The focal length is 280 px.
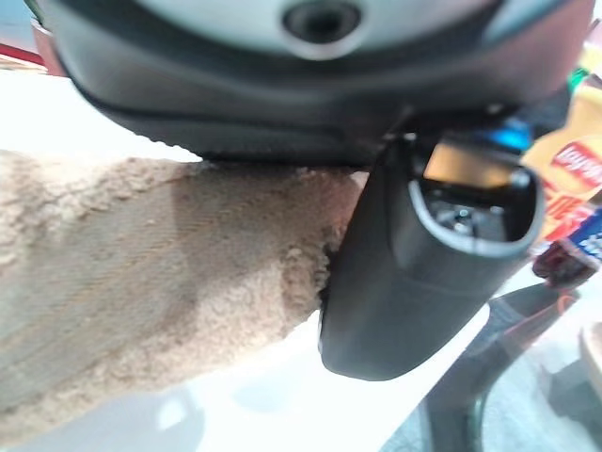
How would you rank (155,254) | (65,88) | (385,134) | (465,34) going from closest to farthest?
1. (465,34)
2. (385,134)
3. (155,254)
4. (65,88)

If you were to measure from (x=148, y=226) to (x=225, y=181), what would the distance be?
0.028 m

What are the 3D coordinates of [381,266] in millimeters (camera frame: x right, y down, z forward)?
(18, 8, 75)

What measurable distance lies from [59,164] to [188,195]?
1.55 inches

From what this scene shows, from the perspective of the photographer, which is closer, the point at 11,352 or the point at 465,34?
the point at 465,34

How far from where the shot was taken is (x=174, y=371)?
0.087 m

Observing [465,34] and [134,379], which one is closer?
[465,34]

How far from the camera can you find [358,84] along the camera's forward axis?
0.175ft

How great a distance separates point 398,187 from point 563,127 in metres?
0.040

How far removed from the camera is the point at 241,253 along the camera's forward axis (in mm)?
88

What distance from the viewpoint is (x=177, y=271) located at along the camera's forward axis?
0.089m

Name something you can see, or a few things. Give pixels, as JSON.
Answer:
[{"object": "cloth", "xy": [142, 273]}]

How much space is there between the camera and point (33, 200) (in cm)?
7.5

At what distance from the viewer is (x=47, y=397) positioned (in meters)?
0.078

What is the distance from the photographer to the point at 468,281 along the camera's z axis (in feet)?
0.207

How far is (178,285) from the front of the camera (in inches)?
3.51

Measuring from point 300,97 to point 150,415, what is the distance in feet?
0.432

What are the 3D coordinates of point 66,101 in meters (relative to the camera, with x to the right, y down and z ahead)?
(-0.150, -0.083, 0.167)
